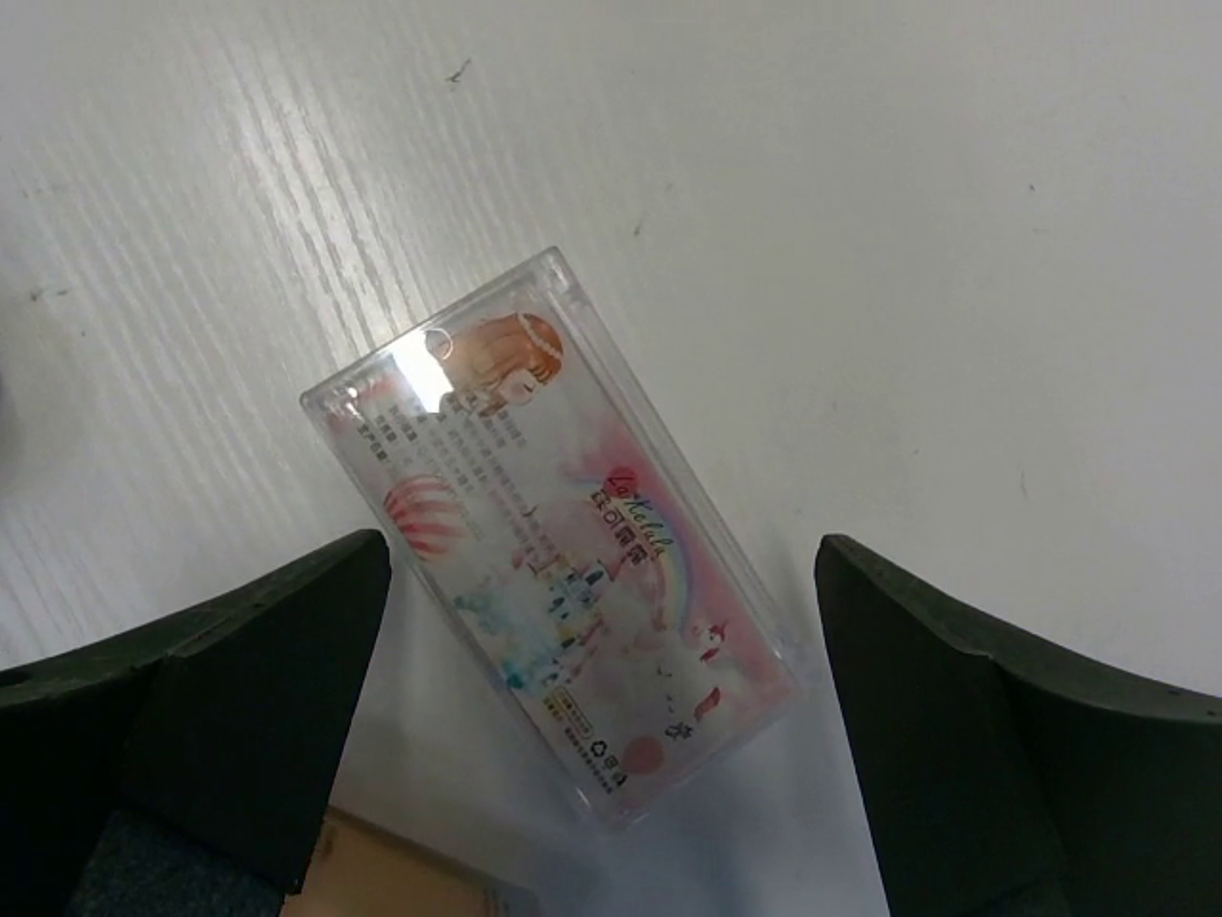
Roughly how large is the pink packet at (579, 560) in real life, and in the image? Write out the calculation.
True span ~ 11.5 cm
Edge pixels: (425, 321), (708, 759)
Span in pixels = sqrt((708 - 425)**2 + (759 - 321)**2) = 521 px
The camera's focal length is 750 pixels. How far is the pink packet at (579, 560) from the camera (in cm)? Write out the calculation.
Depth = focal length * true span / span in pixels = 750 * 11.5 / 521 = 16.6 cm
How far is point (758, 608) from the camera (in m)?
0.179
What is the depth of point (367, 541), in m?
0.139
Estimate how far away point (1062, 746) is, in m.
0.065
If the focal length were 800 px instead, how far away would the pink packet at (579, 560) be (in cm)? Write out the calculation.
Depth = focal length * true span / span in pixels = 800 * 11.5 / 521 = 17.7 cm
